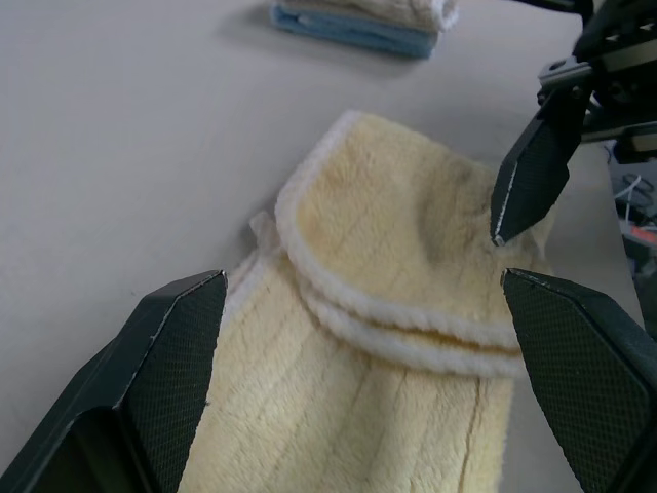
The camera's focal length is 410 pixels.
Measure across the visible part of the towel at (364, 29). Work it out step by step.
Physical size ≈ 15.7 cm
Edges: (283, 29), (447, 29)
Size in the image = 447 - 283 = 164 px
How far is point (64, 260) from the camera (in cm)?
17.3
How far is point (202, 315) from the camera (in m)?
0.086
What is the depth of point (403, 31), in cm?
35.9
